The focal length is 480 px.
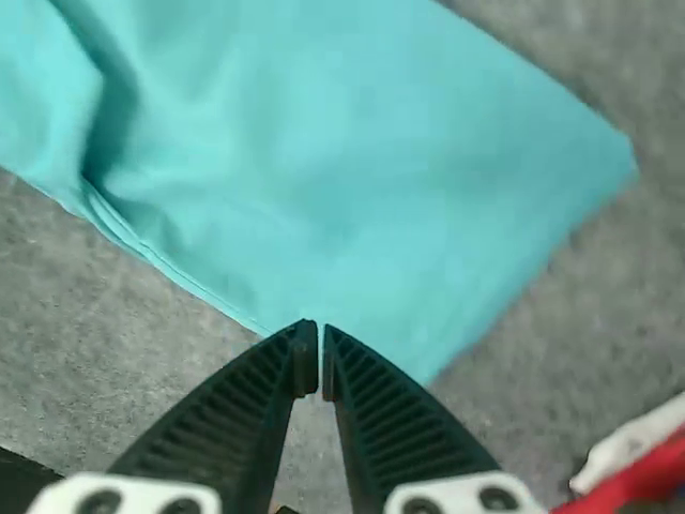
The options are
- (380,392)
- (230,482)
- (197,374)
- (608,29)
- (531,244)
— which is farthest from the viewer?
(197,374)

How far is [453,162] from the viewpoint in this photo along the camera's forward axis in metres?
0.19

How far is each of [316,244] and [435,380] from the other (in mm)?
94

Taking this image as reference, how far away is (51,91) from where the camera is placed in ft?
0.60

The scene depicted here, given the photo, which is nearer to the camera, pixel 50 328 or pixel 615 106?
pixel 615 106

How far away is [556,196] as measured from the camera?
0.654 feet

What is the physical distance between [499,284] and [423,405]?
0.426 ft

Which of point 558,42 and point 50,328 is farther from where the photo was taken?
point 50,328

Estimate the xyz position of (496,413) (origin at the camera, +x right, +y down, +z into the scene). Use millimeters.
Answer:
(74, 81, 250)

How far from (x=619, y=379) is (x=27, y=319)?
287 mm

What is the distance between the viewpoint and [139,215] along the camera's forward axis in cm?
20.4

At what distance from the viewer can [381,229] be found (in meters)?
0.21

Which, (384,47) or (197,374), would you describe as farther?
(197,374)

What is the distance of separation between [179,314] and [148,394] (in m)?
0.05

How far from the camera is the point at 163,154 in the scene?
7.57 inches

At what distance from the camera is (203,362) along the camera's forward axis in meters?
0.24

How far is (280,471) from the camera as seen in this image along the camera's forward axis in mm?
268

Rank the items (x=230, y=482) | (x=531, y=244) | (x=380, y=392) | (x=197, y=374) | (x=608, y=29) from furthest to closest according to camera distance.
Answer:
1. (x=197, y=374)
2. (x=531, y=244)
3. (x=608, y=29)
4. (x=380, y=392)
5. (x=230, y=482)

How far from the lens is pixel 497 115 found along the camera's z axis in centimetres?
18.5

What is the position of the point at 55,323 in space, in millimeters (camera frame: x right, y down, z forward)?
(-140, 31, 228)

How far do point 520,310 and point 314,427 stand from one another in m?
0.12

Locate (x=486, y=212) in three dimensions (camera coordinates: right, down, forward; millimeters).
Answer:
(56, -19, 203)

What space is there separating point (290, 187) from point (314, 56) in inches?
2.01
